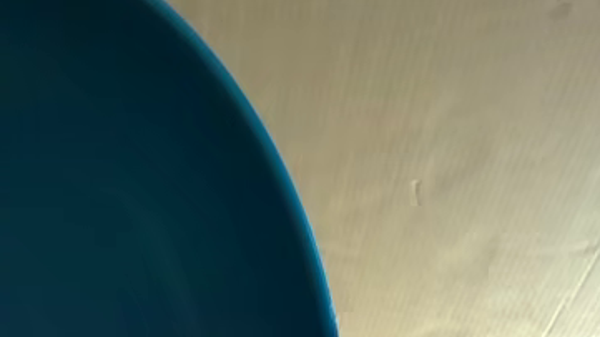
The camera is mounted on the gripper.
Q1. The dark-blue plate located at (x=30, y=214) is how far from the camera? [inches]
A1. around 5.3 inches

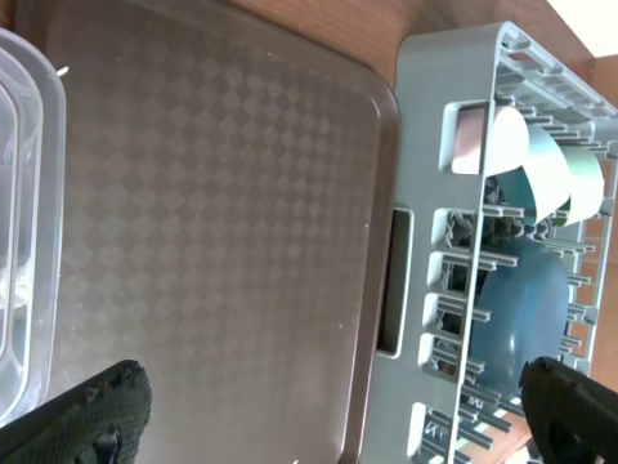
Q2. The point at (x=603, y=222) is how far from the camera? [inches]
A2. around 26.8 inches

